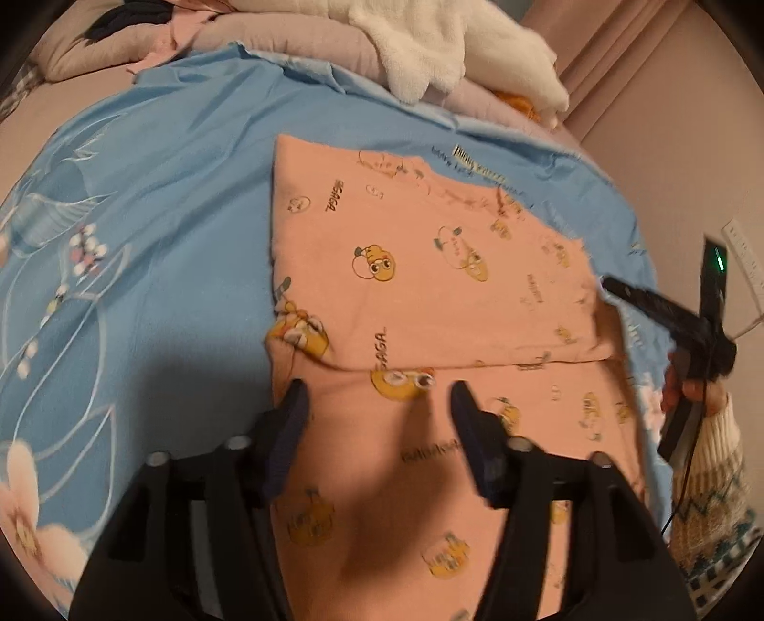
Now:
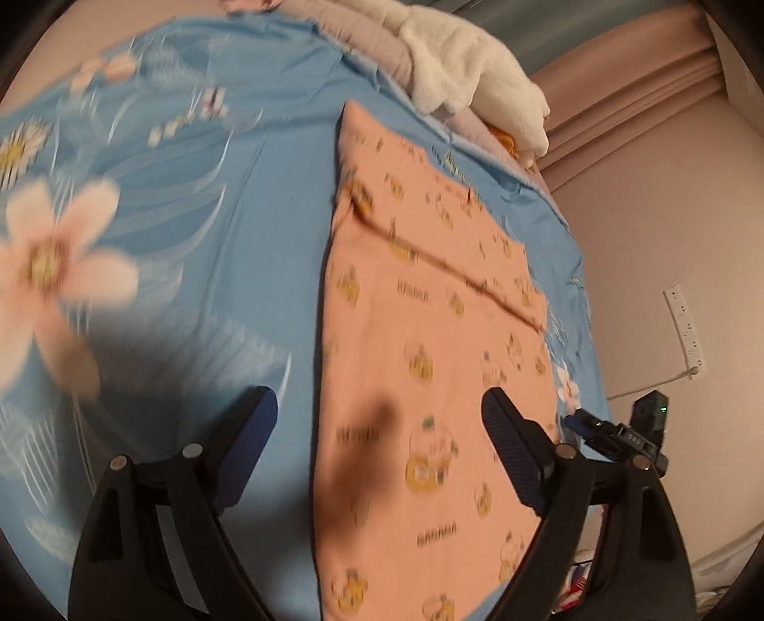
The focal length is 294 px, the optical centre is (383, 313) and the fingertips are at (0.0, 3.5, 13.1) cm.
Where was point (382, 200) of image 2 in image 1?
[354, 305]
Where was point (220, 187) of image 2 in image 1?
[107, 405]
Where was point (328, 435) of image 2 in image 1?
out of view
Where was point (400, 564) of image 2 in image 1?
out of view
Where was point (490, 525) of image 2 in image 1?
out of view
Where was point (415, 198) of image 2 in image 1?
[416, 258]
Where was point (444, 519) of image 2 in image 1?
out of view
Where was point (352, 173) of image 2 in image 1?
[283, 292]
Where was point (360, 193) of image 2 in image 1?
[302, 326]
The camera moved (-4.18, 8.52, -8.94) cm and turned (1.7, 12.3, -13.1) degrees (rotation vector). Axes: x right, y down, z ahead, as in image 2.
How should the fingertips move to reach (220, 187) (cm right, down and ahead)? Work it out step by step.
Match in image 1: (107, 405)
Lens distortion: too large to triangulate
Depth by eye ≈ 13.8 cm
Right of the camera ≈ -9.3 cm
Down from the camera ≈ -7.2 cm
Offset = (right, down, depth) - fingertips = (-9.3, -7.2, 13.8) - (0.0, 3.5, 13.1) = (-9.3, -10.7, 0.7) cm
Between the fingers? no
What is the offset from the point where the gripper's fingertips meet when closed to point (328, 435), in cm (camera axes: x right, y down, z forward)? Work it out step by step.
Match in image 1: out of view, so can't triangulate
Depth by eye ≈ 12.5 cm
Right of the camera ≈ -2.5 cm
Down from the camera ≈ 5.6 cm
Offset = (right, down, depth) - fingertips = (-2.5, 5.6, 12.5) - (0.0, 3.5, 13.1) = (-2.5, 2.1, -0.6) cm
Between the fingers? no
